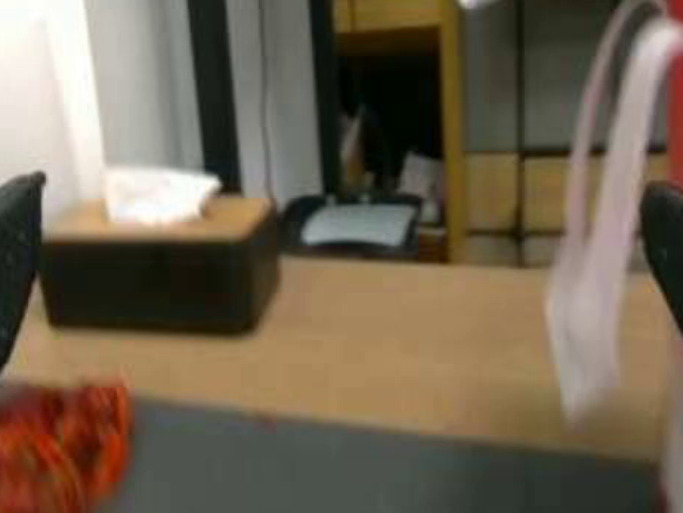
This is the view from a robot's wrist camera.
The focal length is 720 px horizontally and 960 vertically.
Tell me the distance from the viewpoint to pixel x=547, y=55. The distance from the camera to pixel x=547, y=55 comes out to 2.56 m.
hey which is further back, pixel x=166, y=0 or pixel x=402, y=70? Comparing pixel x=166, y=0 with pixel x=402, y=70, the object at greater depth is pixel x=402, y=70.
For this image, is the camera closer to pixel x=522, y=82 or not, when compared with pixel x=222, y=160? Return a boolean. False
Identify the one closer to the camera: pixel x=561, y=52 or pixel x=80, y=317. Out of pixel x=561, y=52 and pixel x=80, y=317, closest to the camera is pixel x=80, y=317.
